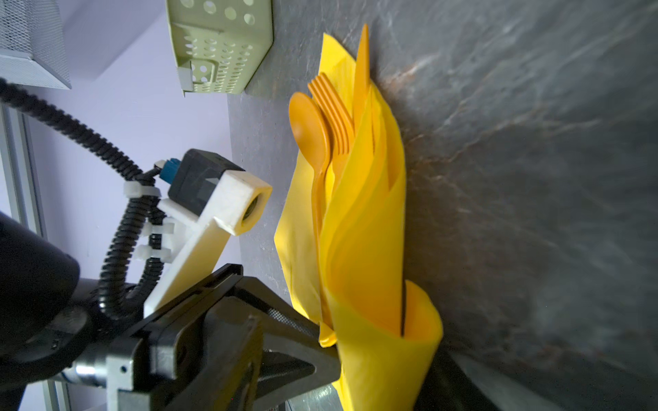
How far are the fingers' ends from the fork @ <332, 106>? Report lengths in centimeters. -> About 9.9 cm.
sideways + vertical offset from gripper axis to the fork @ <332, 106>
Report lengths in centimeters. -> Go 0.2 cm right and 7.3 cm up.
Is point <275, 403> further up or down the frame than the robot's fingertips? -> Point <275, 403> is further down in the frame.
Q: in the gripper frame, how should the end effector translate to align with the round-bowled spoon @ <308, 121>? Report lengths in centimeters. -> Shift it 1.2 cm left and 6.4 cm up.
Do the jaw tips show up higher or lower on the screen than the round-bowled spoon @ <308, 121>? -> The jaw tips are lower in the image.
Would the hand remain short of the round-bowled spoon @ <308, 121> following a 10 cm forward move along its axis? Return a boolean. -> false
